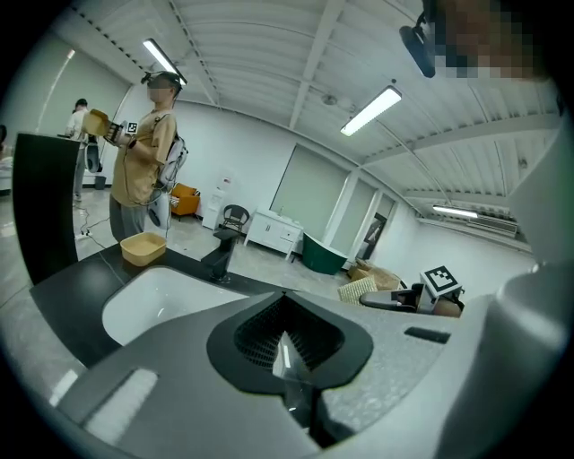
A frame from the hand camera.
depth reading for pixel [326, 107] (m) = 1.86
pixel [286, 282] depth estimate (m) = 2.01
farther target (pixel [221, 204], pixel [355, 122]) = pixel [221, 204]
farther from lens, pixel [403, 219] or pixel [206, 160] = pixel [403, 219]
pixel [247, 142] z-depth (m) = 2.84
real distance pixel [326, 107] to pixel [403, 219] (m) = 4.00
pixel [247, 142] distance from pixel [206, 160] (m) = 1.06
